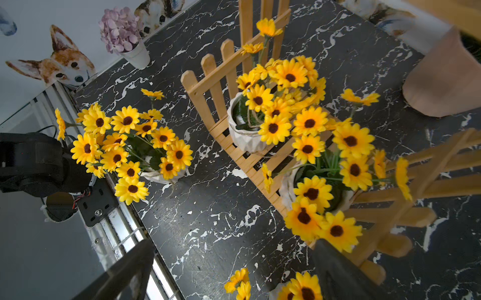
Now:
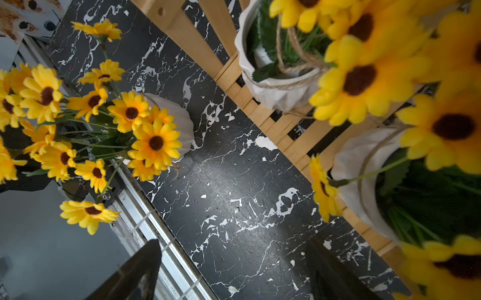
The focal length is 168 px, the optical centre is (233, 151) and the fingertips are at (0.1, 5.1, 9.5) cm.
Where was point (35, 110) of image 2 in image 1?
[119, 126]
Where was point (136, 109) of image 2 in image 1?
[166, 137]
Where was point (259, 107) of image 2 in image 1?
[236, 149]
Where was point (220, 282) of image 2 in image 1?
[195, 293]
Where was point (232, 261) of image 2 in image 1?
[207, 269]
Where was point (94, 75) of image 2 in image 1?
[144, 115]
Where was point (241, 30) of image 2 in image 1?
[230, 107]
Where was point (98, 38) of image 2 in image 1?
[151, 97]
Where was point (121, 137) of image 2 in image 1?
[150, 154]
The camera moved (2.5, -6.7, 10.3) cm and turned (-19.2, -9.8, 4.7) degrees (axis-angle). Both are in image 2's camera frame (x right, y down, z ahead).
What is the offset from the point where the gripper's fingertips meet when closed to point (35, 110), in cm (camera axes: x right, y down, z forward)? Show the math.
Same point in image 1: (119, 126)
Lens distortion: small
Without the rotation = (119, 126) rotated by (19.2, 9.8, -4.7) degrees = (145, 78)
Shift in x = 145 − 35 = 110 px
Pixels from centre = 145 − 233 = -88 px
Depth = (focal length × move right − pixels from centre × move ahead) ÷ shift = (168 × 2.5 − (-88) × 10.3) ÷ 110 = (420 − (-906.4)) ÷ 110 = 1326.4 ÷ 110 = 12.1 cm
Right of the camera ≈ -14.2 cm
Down from the camera ≈ -2.8 cm
From the fingertips = (right, down, depth) − fingertips = (-14.2, -2.8, 12.1) − (0.1, 5.1, 9.5) = (-14.3, -7.9, 2.6) cm
Between the fingers? no
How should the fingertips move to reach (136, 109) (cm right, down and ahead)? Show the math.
Same point in image 1: (166, 137)
Lens distortion: small
Without the rotation = (166, 137) rotated by (19.2, 9.8, -4.7) degrees = (190, 84)
Shift in x = 190 − 136 = 54 px
Pixels from centre = 190 − 233 = -43 px
Depth = (focal length × move right − pixels from centre × move ahead) ÷ shift = (168 × 2.5 − (-43) × 10.3) ÷ 54 = (420 − (-442.9)) ÷ 54 = 862.9 ÷ 54 = 16.0 cm
Right of the camera ≈ -9.2 cm
Down from the camera ≈ -3.7 cm
From the fingertips = (right, down, depth) − fingertips = (-9.2, -3.7, 16.0) − (0.1, 5.1, 9.5) = (-9.3, -8.8, 6.5) cm
Between the fingers? no
